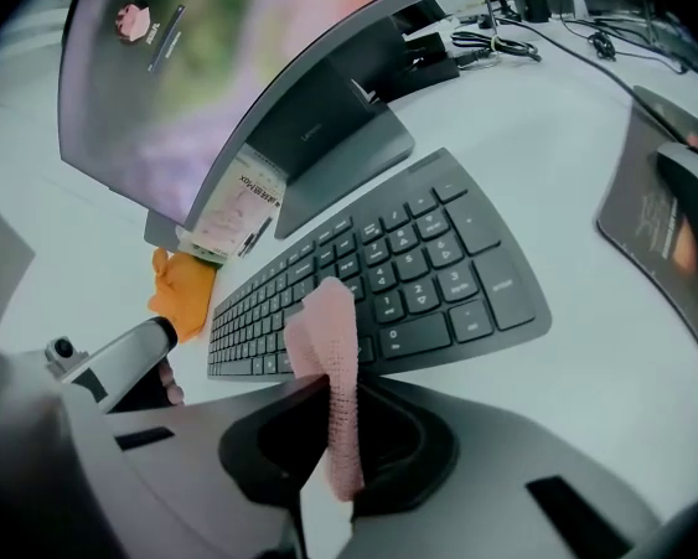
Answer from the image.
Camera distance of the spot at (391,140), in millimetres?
Approximately 173 millimetres.
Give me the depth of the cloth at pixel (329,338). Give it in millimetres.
It's 100 millimetres away.
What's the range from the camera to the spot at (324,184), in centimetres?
Close to 23 centimetres.
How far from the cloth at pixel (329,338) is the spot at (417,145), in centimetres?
That's roughly 19 centimetres.
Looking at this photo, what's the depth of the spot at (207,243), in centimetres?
I'd estimate 38 centimetres.
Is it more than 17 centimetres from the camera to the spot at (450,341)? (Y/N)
N.
